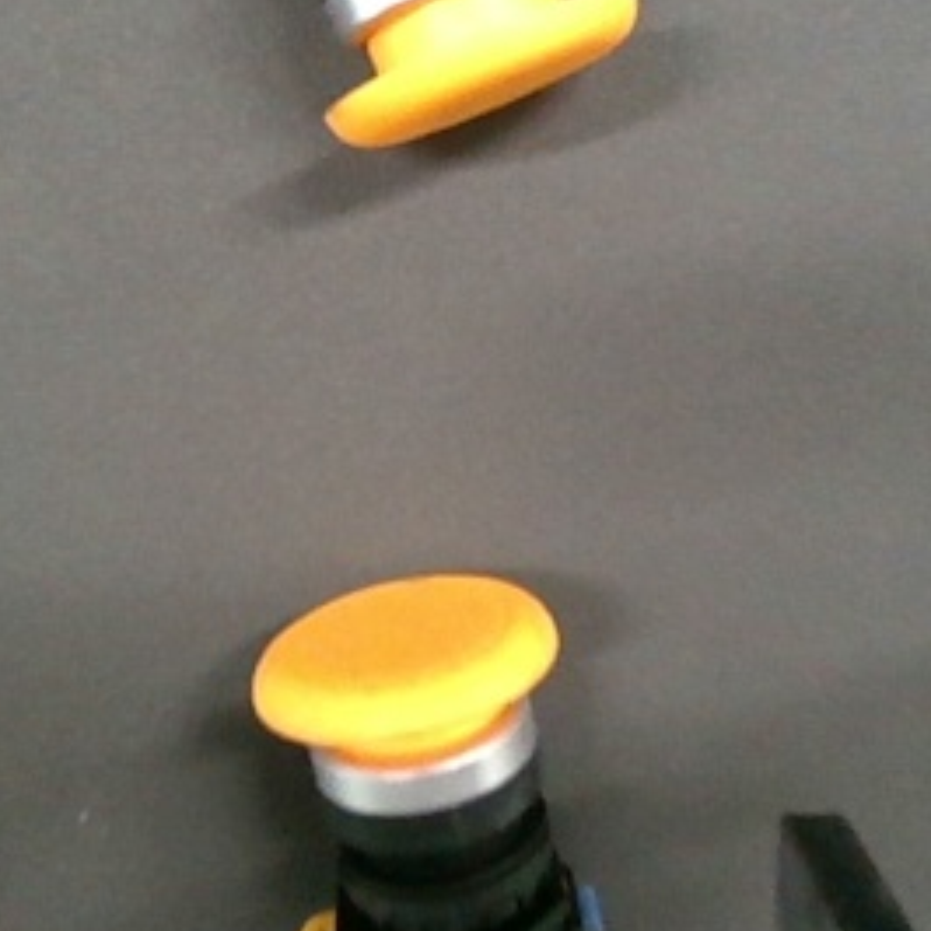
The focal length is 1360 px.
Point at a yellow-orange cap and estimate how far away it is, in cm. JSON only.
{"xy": [407, 670], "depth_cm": 16.7}
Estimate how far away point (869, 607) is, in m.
0.19
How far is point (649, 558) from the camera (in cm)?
19.1
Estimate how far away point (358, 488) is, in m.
0.19
